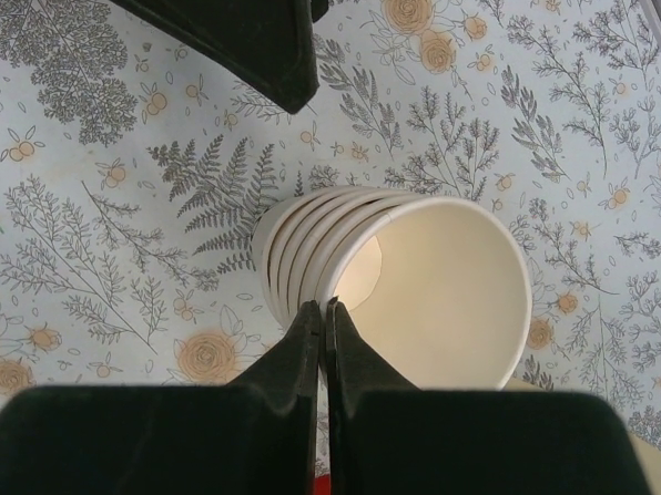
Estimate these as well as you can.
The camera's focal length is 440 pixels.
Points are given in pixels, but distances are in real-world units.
Straight-line distance, the spot at pixel x=505, y=369 to the spot at pixel x=499, y=292?
0.030 meters
Of the spot at pixel x=509, y=255 and the spot at pixel x=646, y=391, which has the smaller depth?
The spot at pixel x=509, y=255
Report the depth value at the spot at pixel x=499, y=292.
0.175 meters
